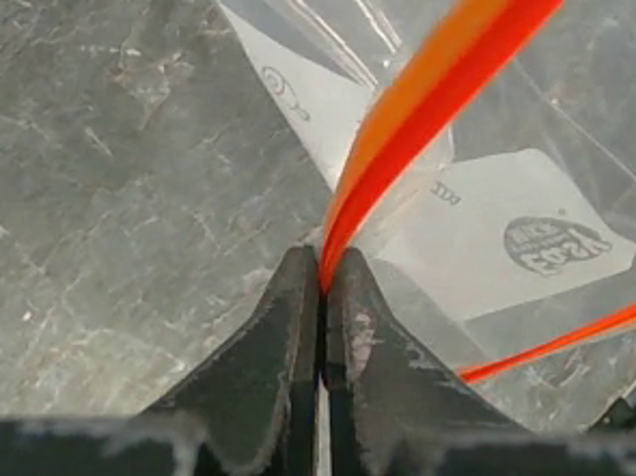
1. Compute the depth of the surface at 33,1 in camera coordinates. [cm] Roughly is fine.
About 27 cm from the camera.
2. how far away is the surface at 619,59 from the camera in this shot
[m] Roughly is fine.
It's about 0.43 m away.
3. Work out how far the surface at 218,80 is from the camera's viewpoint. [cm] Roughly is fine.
The depth is 31 cm.
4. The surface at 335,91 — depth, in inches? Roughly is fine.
Depth: 13 in.
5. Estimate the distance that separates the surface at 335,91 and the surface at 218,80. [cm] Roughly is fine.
5 cm or so.
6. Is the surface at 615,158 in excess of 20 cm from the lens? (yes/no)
Yes.
